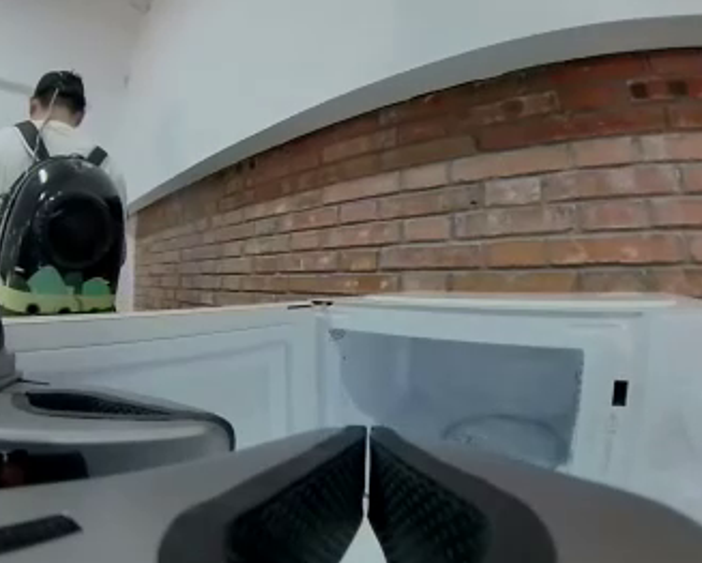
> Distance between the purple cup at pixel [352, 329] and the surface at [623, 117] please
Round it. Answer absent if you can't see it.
absent
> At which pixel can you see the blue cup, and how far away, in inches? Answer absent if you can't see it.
absent
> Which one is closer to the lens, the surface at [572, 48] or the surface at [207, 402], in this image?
From the camera's viewpoint, the closer of the surface at [572, 48] and the surface at [207, 402] is the surface at [207, 402].
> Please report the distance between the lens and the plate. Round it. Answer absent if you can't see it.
Looking through the camera, the plate is about 17 inches away.
